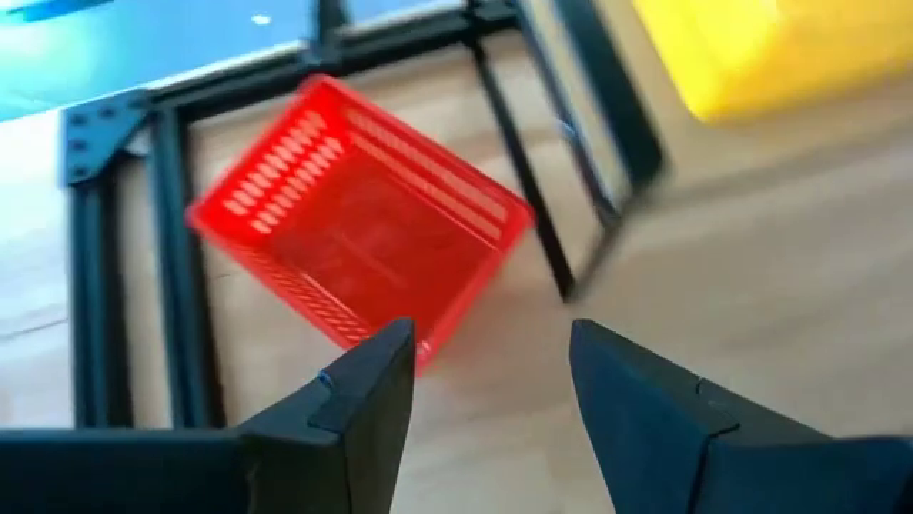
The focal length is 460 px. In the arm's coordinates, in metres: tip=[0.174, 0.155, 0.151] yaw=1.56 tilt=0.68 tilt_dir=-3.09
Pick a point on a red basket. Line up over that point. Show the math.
Red basket: pixel (357, 227)
Where the gripper would land: (493, 386)
Gap right in the picture ≈ -0.086 m
Gap up in the picture ≈ 0.100 m
Picture right, in the arm's axes = (cos(yaw), sin(yaw)) = (cos(1.56), sin(1.56)) = (0.011, 1.000)
Picture up, in the arm's axes = (-sin(yaw), cos(yaw)) = (-1.000, 0.011)
Move = gap right · picture right + gap up · picture up = -0.086 · (0.011, 1.000) + 0.100 · (-1.000, 0.011) = (-0.101, -0.085) m
New position = tip + move = (0.174, 0.155) + (-0.101, -0.085) = (0.073, 0.070) m
Distance to move = √((-0.101)² + (-0.085)²) = 0.132 m
Lined up before the move (within 0.02 m)? 0.132 ≥ 0.02, so no
